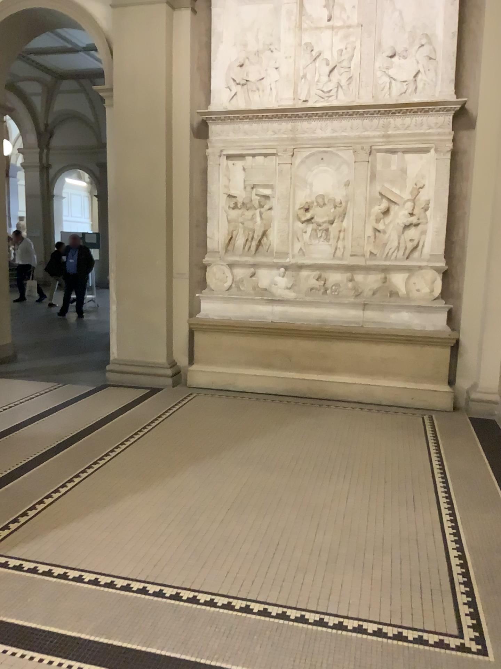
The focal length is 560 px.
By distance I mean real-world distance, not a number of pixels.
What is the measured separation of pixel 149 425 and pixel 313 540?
2.11 m

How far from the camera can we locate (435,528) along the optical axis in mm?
3119

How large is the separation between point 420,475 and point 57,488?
7.83 feet

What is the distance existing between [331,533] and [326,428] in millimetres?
1756

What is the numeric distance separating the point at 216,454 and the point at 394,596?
1.88 meters

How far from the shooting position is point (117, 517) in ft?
10.3

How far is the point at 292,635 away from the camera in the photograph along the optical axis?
225 cm

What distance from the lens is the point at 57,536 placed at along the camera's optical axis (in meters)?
2.93

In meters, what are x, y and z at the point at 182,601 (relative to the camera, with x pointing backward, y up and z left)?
(-2.44, -1.17, 0.30)

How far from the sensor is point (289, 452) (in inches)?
166

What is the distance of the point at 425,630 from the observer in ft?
7.49

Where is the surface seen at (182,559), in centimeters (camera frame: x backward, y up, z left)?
(-275, -112, 34)

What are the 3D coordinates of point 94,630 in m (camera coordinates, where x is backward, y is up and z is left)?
(-2.24, -1.19, 0.63)

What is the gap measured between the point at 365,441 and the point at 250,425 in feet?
3.20

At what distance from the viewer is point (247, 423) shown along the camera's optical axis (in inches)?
191

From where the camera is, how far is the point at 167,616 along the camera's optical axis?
91.8 inches

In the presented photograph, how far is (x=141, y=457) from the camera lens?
401 cm
